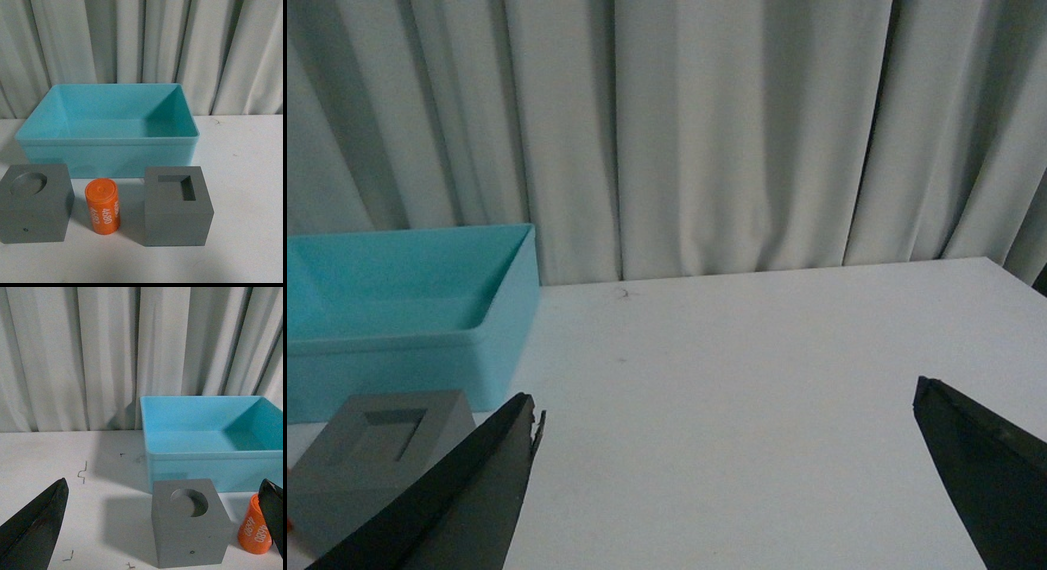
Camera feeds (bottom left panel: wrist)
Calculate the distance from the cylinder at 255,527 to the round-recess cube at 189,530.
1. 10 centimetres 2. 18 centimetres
1.
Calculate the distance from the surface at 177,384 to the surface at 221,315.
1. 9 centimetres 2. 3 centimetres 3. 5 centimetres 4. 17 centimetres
4.
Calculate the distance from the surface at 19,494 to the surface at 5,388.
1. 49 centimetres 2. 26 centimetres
2.
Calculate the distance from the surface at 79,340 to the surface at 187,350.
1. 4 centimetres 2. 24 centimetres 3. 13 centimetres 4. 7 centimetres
2.
